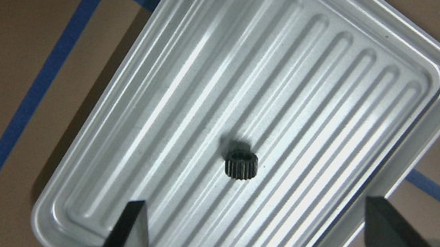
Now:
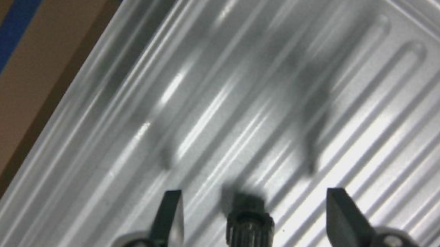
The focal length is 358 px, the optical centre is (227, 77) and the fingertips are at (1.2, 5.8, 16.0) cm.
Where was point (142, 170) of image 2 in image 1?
[165, 127]
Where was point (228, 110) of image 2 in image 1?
[224, 81]
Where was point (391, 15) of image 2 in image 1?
[329, 15]
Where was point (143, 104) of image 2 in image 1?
[165, 79]
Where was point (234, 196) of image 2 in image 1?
[229, 143]
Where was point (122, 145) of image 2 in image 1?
[151, 109]
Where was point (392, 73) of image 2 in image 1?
[332, 53]
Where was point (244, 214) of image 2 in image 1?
[237, 154]
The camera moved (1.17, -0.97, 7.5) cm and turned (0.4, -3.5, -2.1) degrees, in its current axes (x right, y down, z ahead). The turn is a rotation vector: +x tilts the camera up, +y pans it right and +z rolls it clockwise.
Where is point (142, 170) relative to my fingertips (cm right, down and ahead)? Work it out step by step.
Same point in image 1: (165, 127)
Lens distortion: small
Corrected for the turn = (165, 127) rotated by (-0.4, 3.5, 2.1) degrees = (185, 127)
Disparity in x = 185 − 142 = 43 px
Pixels from centre = 185 − 227 = -42 px
Depth = (focal length × move right − pixels from centre × move ahead) ÷ disparity = (358 × 1.17 − (-42) × 7.5) ÷ 43 = (418.86 − (-315)) ÷ 43 = 733.86 ÷ 43 = 17.1 cm
Right of the camera = (x − centre x) × depth ÷ focal length = (142 − 227) × 17.1 ÷ 358 = -4.1 cm
Down from the camera = (y − centre y) × depth ÷ focal length = (170 − 77) × 17.1 ÷ 358 = 4.4 cm
From the fingertips = (right, down, depth) − fingertips = (-4.1, 4.4, 17.1) − (1.2, 5.8, 16.0) = (-5.3, -1.4, 1.1) cm
Between the fingers? no
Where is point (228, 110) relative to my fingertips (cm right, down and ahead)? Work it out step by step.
Same point in image 1: (224, 81)
Lens distortion: small
Corrected for the turn = (224, 81) rotated by (-0.4, 3.5, 2.1) degrees = (246, 84)
Disparity in y = 84 − 110 = -26 px
Pixels from centre = 84 − 77 = 7 px
Depth = (focal length × move down − pixels from centre × move ahead) ÷ disparity = (358 × (-0.97) − 7 × 7.5) ÷ (-26) = (-347.26 − 52.5) ÷ (-26) = -399.76 ÷ (-26) = 15.4 cm
Right of the camera = (x − centre x) × depth ÷ focal length = (228 − 227) × 15.4 ÷ 358 = 0.0 cm
Down from the camera = (y − centre y) × depth ÷ focal length = (110 − 77) × 15.4 ÷ 358 = 1.4 cm
From the fingertips = (right, down, depth) − fingertips = (0.0, 1.4, 15.4) − (1.2, 5.8, 16.0) = (-1.2, -4.4, -0.6) cm
Between the fingers? no
